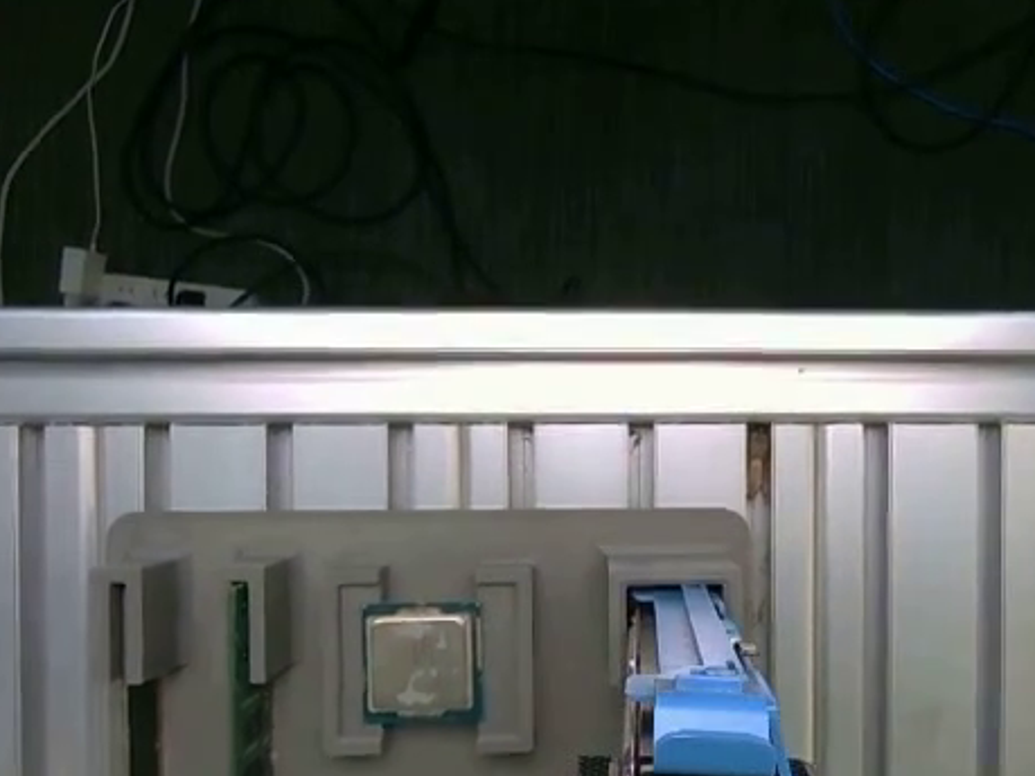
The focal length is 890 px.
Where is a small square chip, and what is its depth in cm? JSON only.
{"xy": [420, 648], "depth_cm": 27.5}
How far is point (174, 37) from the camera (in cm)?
110.7
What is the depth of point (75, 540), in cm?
29.1
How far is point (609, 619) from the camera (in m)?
0.273
